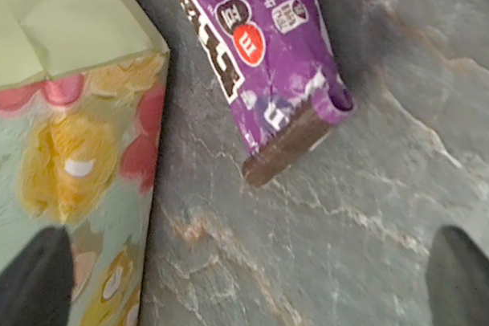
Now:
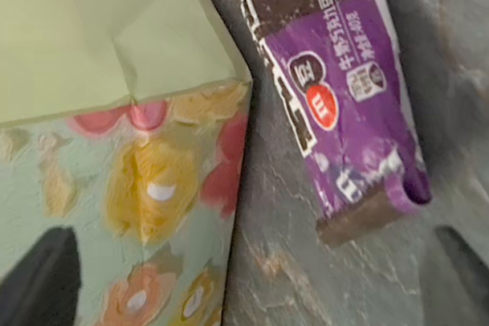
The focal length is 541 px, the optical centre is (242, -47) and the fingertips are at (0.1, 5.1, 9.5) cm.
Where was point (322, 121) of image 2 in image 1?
[249, 58]
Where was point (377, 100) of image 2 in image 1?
[301, 30]
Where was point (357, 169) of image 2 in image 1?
[284, 97]
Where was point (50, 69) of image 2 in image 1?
out of view
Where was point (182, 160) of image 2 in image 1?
[101, 133]
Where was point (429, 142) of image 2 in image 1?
[345, 68]
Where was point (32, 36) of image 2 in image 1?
out of view
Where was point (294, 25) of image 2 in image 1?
out of view
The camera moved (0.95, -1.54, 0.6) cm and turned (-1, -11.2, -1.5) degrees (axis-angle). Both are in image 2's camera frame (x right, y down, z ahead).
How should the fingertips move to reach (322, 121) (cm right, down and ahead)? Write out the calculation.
Same point in image 1: (249, 58)
Lens distortion: small
With the camera's turn undone = (249, 58) rotated by (1, 11.2, 1.5) degrees = (353, 52)
Disparity in y = 52 - 121 = -69 px
Pixels from centre = 52 - (-47) = 99 px
Depth = (focal length * move down - pixels from centre * move ahead) / disparity = (541 * (-1.54) - 99 * 0.6) / (-69) = (-833.14 - 59.4) / (-69) = -892.54 / (-69) = 12.9 cm
Right of the camera ~ 1.9 cm
Down from the camera ~ 3.7 cm
From the fingertips = (right, down, depth) - fingertips = (1.9, 3.7, 12.9) - (0.1, 5.1, 9.5) = (1.8, -1.4, 3.4) cm
Is that point where the fingertips would close? no
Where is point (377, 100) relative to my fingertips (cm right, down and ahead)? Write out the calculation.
Same point in image 1: (301, 30)
Lens distortion: small
With the camera's turn undone = (301, 30) rotated by (1, 11.2, 1.5) degrees = (409, 26)
Disparity in y = 26 - 100 = -74 px
Pixels from centre = 26 - (-47) = 73 px
Depth = (focal length * move down - pixels from centre * move ahead) / disparity = (541 * (-1.54) - 73 * 0.6) / (-74) = (-833.14 - 43.8) / (-74) = -876.94 / (-74) = 11.9 cm
Right of the camera ~ 3.0 cm
Down from the camera ~ 3.0 cm
From the fingertips = (right, down, depth) - fingertips = (3.0, 3.0, 11.9) - (0.1, 5.1, 9.5) = (2.9, -2.1, 2.4) cm
Is that point where the fingertips would close? no
